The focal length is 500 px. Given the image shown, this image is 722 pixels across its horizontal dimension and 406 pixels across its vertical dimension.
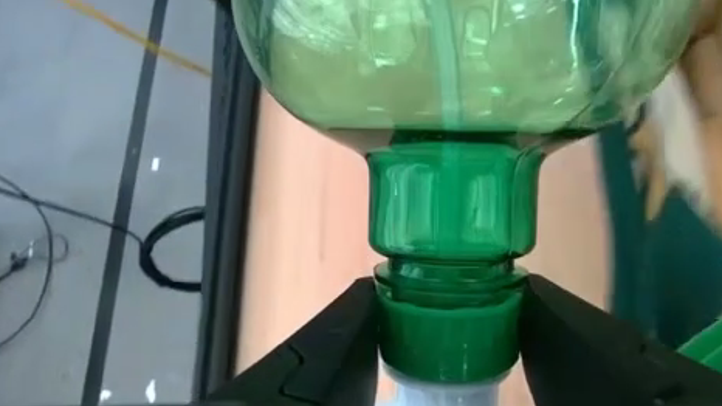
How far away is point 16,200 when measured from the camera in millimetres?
1957

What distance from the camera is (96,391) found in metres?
1.494

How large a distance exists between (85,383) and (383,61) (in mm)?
1742

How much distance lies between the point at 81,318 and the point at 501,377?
179.8 cm

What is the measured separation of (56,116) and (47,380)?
1.005 m

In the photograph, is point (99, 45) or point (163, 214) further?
point (99, 45)

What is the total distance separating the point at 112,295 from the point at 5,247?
615 mm

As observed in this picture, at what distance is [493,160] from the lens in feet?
0.274

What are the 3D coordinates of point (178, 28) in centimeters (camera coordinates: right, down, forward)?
(-66.6, -64.2, 189.5)

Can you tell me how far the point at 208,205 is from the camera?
384mm

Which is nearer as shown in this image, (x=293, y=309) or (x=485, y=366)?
(x=485, y=366)

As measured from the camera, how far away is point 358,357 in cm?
7.9

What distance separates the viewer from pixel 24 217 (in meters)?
1.900

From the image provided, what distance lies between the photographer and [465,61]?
77 millimetres

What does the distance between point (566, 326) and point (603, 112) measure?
0.036 meters

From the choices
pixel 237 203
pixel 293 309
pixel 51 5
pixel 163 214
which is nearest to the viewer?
pixel 293 309

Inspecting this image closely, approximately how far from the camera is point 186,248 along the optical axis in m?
1.425

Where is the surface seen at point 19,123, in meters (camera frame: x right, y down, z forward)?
(-1.376, -0.322, 2.113)

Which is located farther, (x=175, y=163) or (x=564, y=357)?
(x=175, y=163)

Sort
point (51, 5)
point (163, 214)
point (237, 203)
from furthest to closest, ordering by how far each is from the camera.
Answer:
1. point (51, 5)
2. point (163, 214)
3. point (237, 203)

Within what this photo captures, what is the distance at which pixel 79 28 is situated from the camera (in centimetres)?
216.3

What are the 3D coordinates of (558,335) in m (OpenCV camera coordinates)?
(0.032, 0.022, 0.080)

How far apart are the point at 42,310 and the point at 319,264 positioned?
1.722 metres
